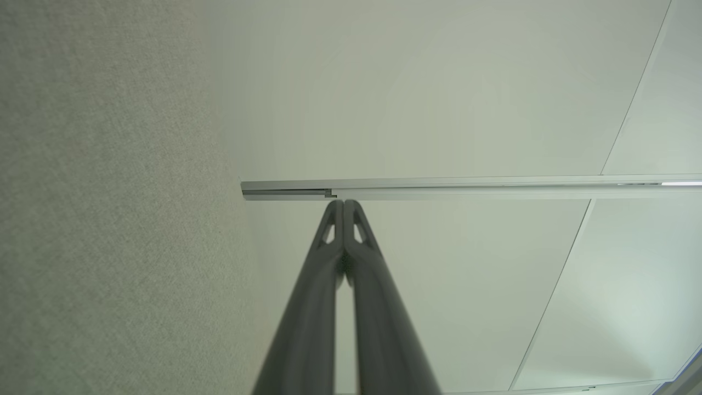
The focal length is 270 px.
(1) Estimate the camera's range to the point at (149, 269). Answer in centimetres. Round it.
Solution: 21
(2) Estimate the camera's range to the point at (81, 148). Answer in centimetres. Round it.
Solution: 16
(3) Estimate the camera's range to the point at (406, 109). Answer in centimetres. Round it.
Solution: 66
